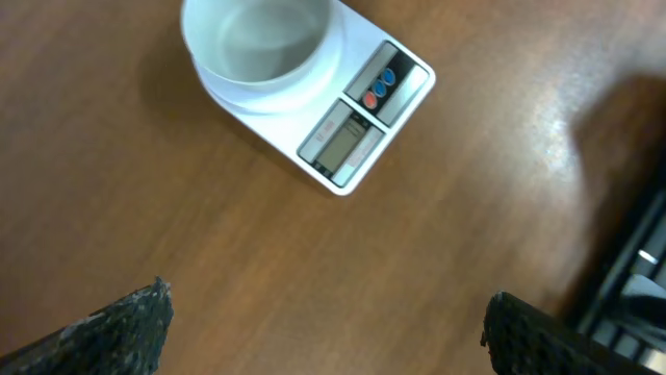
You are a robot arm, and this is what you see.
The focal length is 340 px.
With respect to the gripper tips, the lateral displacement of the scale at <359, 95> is 2.5 centimetres to the right.
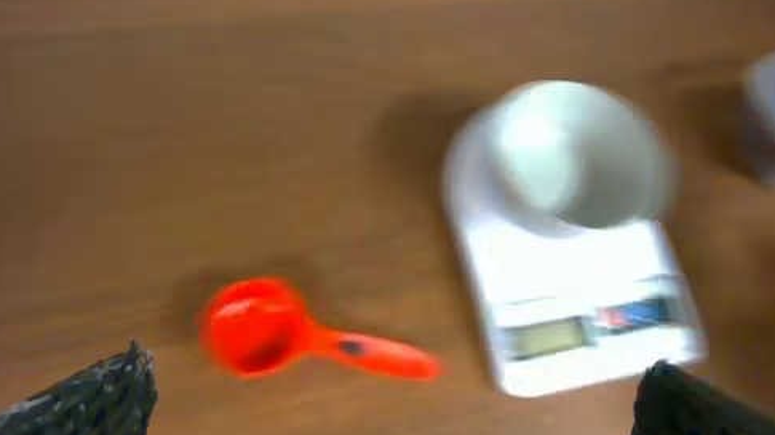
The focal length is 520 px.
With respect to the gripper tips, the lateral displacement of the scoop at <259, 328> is 9.0 centimetres to the left.
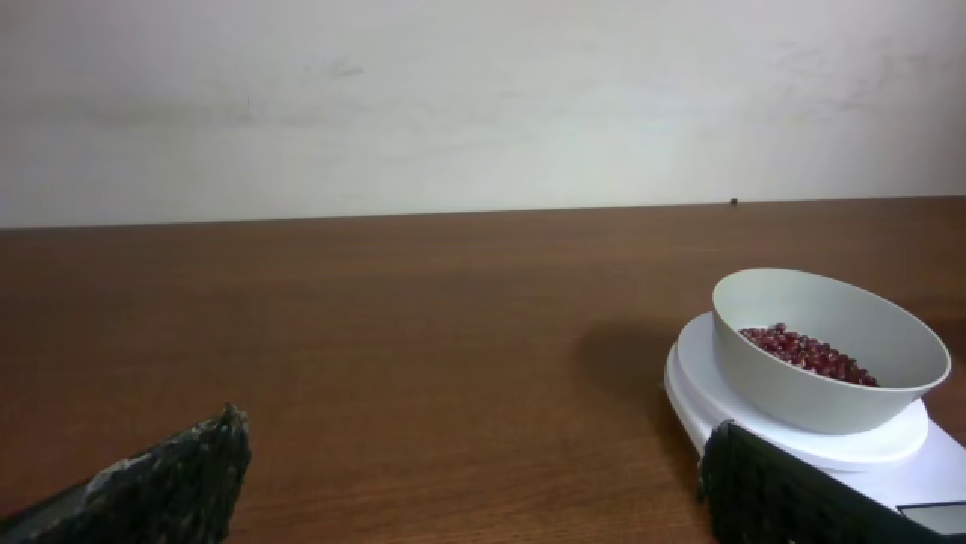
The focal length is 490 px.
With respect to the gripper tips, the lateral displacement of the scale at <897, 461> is 23.1 centimetres to the right.
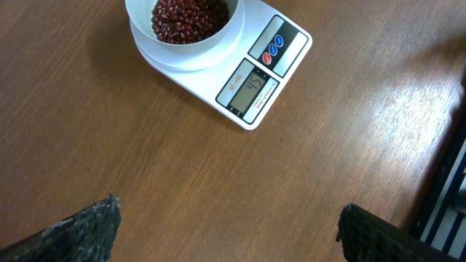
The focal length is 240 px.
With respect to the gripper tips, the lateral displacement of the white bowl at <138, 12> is 10.3 centimetres to the left.
